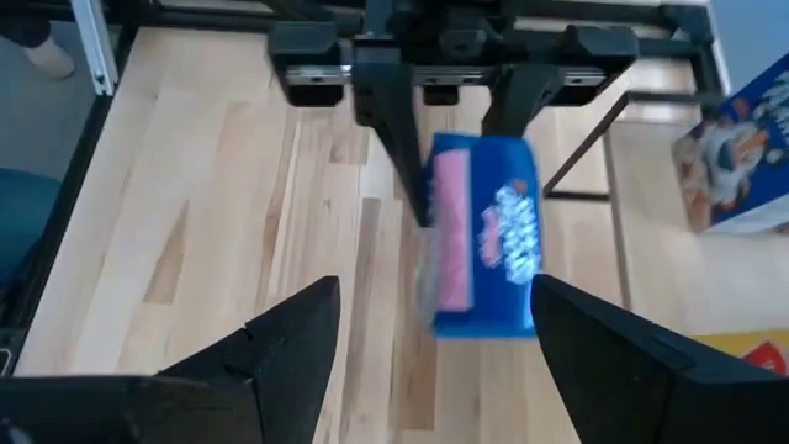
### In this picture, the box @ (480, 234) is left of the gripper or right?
right

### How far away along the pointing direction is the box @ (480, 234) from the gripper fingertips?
roughly 3.8 centimeters

